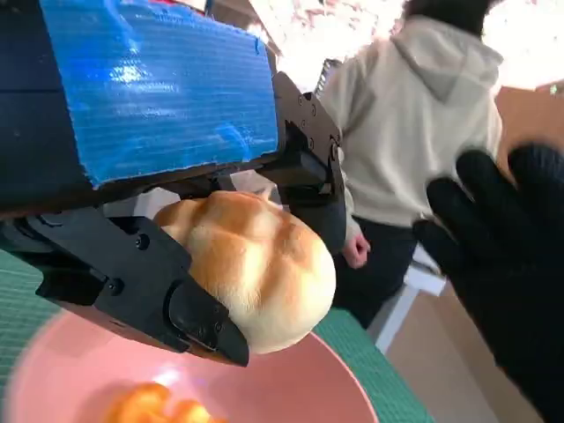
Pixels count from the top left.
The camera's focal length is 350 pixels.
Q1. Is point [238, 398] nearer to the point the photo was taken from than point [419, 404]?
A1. yes

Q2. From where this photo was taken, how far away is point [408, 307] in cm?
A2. 148.3 cm

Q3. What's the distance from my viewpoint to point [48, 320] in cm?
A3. 31.6 cm

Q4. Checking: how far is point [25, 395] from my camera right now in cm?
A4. 14.9 cm

